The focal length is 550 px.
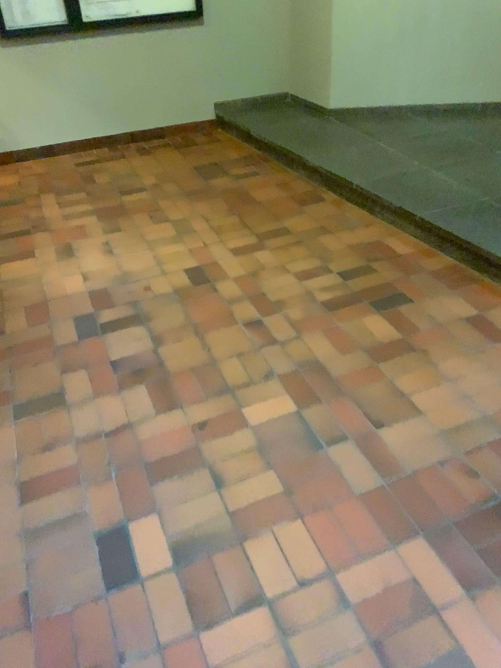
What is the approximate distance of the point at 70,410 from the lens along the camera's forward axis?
2.15 meters

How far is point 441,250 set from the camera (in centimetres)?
296

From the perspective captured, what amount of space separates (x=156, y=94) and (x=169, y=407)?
10.8ft

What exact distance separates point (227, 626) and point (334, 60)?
4.04 meters

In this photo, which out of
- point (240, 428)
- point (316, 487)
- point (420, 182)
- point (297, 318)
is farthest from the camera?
point (420, 182)

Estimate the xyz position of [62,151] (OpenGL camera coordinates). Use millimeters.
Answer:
(-1518, 1426, -4504)

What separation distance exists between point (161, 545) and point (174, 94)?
3916mm

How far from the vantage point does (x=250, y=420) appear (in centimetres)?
207

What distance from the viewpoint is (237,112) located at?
4.73 m

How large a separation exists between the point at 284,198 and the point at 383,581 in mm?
2619

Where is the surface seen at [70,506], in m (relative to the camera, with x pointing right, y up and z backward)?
(-0.58, -0.58, -1.80)

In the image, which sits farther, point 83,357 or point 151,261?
point 151,261

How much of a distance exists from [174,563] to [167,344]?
1.05m

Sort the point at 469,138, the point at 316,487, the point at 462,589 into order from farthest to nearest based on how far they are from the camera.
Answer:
the point at 469,138 > the point at 316,487 > the point at 462,589

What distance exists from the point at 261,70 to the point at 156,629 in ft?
14.9

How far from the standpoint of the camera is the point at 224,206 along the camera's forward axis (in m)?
3.60

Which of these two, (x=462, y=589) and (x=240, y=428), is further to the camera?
(x=240, y=428)

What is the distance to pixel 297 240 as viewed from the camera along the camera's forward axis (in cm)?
318

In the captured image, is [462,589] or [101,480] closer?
[462,589]

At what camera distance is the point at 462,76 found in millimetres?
4328

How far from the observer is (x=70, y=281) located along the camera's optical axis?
2.93 meters

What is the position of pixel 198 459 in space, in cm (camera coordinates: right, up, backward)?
(-18, -46, -193)

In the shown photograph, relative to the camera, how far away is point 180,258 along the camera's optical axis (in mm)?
3078
